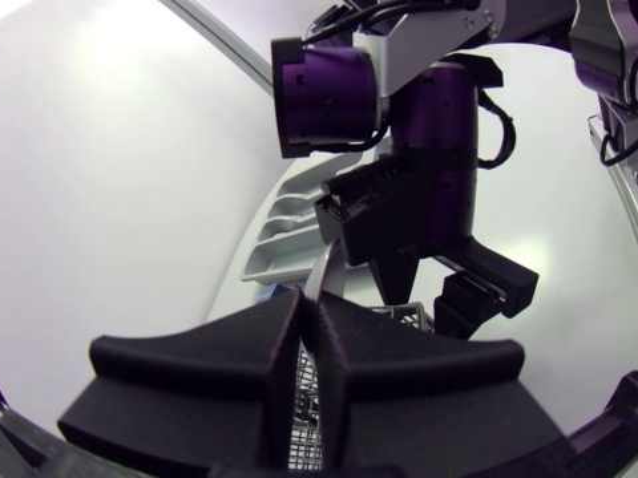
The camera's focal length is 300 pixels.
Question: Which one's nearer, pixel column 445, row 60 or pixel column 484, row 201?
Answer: The nearer one is pixel column 445, row 60.

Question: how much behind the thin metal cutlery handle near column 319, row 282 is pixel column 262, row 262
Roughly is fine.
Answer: It's 55 cm farther away.

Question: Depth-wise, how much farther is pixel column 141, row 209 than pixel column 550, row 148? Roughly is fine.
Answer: Approximately 40 cm.

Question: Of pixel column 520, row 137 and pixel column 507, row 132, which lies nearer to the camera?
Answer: Pixel column 507, row 132 is the nearer one.

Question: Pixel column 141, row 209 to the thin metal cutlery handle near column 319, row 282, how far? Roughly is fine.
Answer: It's about 78 cm.

